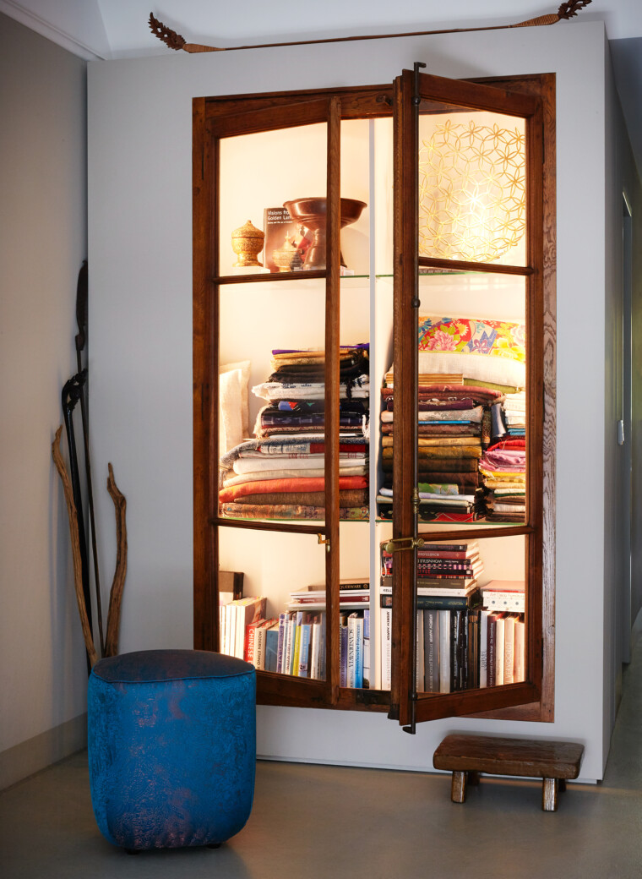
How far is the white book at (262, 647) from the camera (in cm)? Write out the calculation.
Edges: (267, 619), (257, 669)
Actual size ≈ 19.1 cm
Size in the image = sqrt((267 - 257)^2 + (669 - 619)^2) = 51 px
Focal length ≈ 930 px
Depth = focal length * actual size / size in the image = 930 * 19.1 / 51 = 348.3 cm
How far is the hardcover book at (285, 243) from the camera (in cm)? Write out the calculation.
Edges: (284, 206), (284, 271)
Actual size ≈ 23.6 cm
Size in the image = 271 - 206 = 65 px
Depth = focal length * actual size / size in the image = 930 * 23.6 / 65 = 337.7 cm
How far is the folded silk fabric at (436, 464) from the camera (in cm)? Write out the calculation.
Edges: (382, 464), (478, 464)
Actual size ≈ 33.5 cm
Size in the image = 478 - 382 = 96 px
Depth = focal length * actual size / size in the image = 930 * 33.5 / 96 = 324.5 cm
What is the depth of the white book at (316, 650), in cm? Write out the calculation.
Edges: (317, 615), (314, 679)
Actual size ≈ 23.0 cm
Size in the image = sqrt((317 - 314)^2 + (679 - 615)^2) = 64 px
Depth = focal length * actual size / size in the image = 930 * 23.0 / 64 = 334.2 cm
